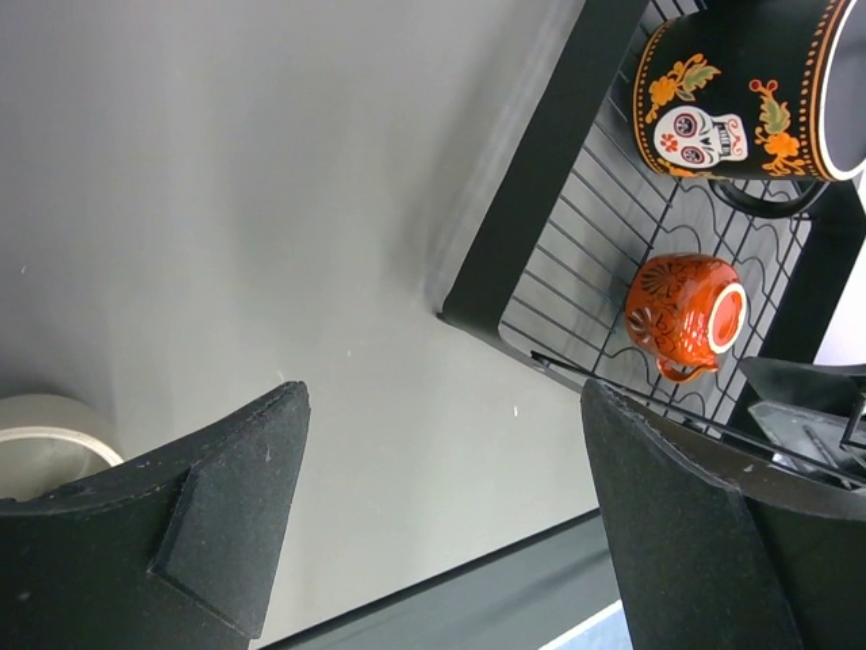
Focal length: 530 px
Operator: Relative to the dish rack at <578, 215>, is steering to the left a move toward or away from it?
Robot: away from
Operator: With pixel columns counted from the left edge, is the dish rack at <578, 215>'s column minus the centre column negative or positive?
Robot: positive
